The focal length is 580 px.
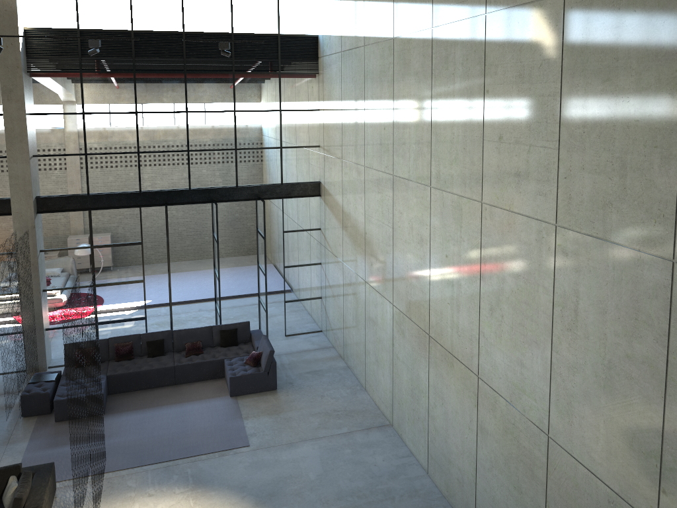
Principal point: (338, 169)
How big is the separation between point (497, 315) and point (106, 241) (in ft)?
30.3

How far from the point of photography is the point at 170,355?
1241 cm

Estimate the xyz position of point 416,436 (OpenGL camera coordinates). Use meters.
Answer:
(1.27, -4.33, -9.42)

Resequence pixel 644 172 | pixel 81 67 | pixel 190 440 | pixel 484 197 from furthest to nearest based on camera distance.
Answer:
1. pixel 81 67
2. pixel 190 440
3. pixel 484 197
4. pixel 644 172

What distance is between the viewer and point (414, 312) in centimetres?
930

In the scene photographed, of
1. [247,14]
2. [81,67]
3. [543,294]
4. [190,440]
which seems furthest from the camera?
[247,14]

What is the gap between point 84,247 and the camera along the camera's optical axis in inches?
504

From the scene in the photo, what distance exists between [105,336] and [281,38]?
7.93 m

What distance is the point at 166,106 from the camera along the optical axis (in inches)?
512

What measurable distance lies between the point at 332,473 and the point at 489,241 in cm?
481

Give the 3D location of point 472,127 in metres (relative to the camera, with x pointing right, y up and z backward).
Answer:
(1.70, 0.53, -7.35)

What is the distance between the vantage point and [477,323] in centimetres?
746

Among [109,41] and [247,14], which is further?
[247,14]

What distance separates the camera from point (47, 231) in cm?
1255

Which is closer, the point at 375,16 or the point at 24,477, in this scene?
the point at 24,477

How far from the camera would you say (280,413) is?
35.8 ft

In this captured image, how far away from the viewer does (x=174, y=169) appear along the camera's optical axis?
43.3 feet

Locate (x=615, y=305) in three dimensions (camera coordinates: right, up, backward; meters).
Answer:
(2.47, -1.22, -5.17)

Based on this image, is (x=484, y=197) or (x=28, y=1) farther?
(x=28, y=1)

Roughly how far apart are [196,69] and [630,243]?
34.0 feet

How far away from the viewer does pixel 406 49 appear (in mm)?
9146

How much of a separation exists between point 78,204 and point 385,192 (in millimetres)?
6942

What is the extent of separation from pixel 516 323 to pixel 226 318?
1062cm
